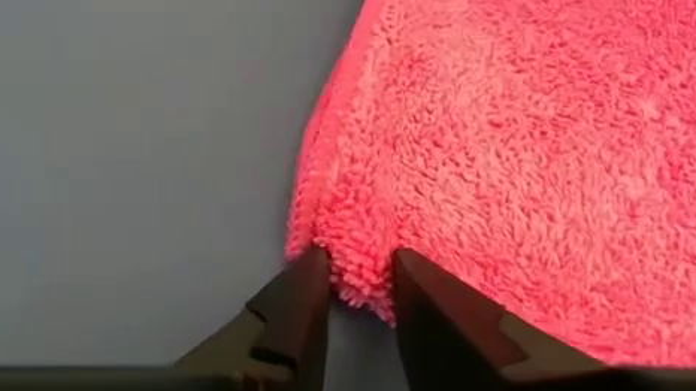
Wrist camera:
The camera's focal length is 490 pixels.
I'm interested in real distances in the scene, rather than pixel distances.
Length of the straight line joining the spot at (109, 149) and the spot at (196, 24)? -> 0.051 m
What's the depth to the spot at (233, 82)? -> 0.140 m
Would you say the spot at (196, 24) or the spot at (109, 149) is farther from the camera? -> the spot at (196, 24)
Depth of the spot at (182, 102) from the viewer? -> 0.134 m
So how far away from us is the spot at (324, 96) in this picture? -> 0.136 m
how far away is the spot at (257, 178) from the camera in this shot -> 0.128 m
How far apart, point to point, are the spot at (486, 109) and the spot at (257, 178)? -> 0.068 m
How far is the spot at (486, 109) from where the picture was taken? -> 0.140 m
